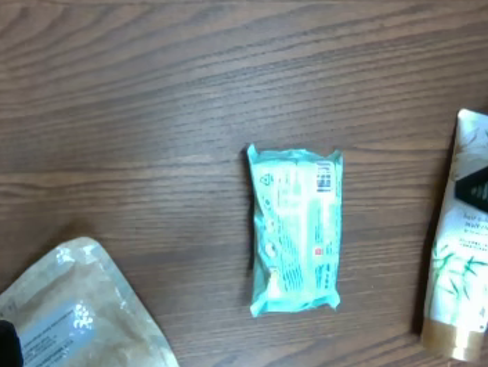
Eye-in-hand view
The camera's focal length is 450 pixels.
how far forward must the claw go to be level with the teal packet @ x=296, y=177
Approx. 24.6cm

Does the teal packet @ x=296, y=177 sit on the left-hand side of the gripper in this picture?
No

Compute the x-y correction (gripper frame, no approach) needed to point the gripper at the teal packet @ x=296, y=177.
Right by 3.7cm and down by 7.4cm

